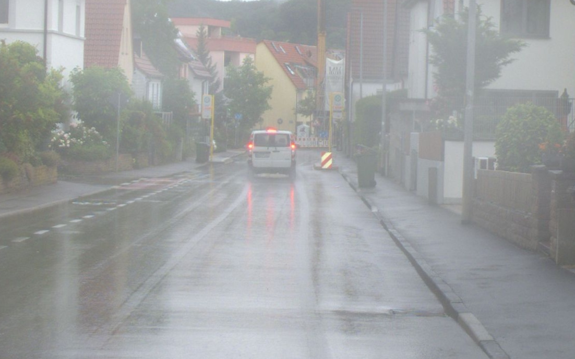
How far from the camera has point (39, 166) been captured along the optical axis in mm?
46103

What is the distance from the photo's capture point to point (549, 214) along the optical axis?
72.9 feet

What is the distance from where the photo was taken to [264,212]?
221 feet

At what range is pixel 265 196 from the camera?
221ft

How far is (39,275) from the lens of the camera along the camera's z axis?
43.7m

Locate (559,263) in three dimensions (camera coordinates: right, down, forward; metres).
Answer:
(3.02, 0.93, 19.97)

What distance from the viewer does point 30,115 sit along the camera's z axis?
1730 inches

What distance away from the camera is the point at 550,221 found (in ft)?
72.7

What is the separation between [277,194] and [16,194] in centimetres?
2857

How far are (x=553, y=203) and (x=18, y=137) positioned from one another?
78.1 feet

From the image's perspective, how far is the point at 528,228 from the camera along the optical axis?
971 inches

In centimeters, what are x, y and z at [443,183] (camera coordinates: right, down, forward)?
(373, 9, 4289)

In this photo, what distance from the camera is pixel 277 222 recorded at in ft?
221

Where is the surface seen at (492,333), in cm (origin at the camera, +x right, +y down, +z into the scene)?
(153, 115, 1346)
